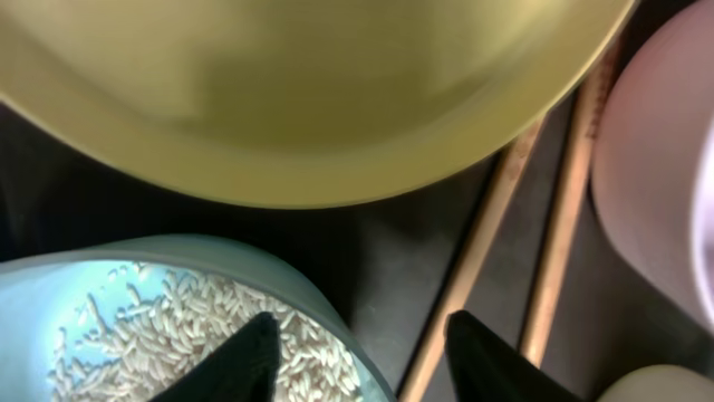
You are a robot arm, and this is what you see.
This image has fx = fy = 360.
**Question:** Looking at the image, how far left or right of the fingertips is the rice? Tell me briefly.
**Answer:** That's 5.4 cm left.

**Question:** Vertically, in the gripper's view, how far is the rice from the jaws' center line? Tell me briefly.
**Answer:** 0.7 cm down in the tool frame.

**Question:** Robot, how far forward along the tool axis is the rice from your fingertips? Tell me briefly.
**Answer:** Estimated 0.7 cm.

